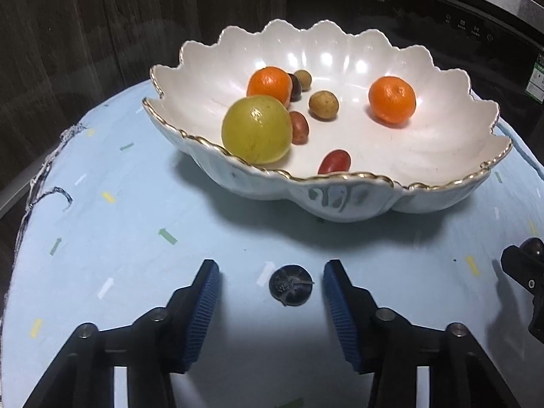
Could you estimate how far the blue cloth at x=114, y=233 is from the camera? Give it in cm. 15.1 cm.
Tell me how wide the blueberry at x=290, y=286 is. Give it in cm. 2.3 cm.
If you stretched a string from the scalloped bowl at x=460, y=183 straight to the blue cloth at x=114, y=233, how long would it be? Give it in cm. 19.8 cm.
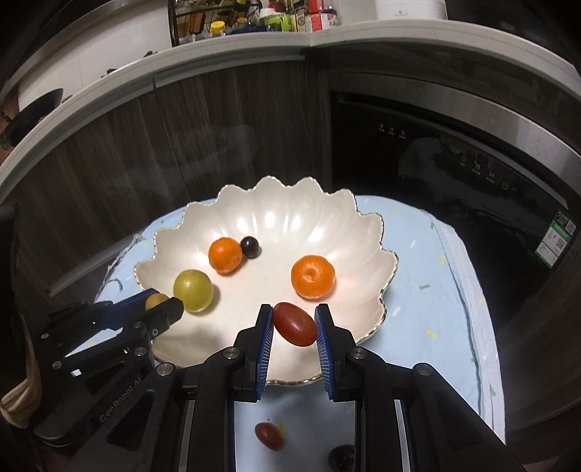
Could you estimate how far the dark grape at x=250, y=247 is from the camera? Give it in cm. 28.3 cm.
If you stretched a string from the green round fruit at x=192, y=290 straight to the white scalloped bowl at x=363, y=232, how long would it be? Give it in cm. 19.9 cm.
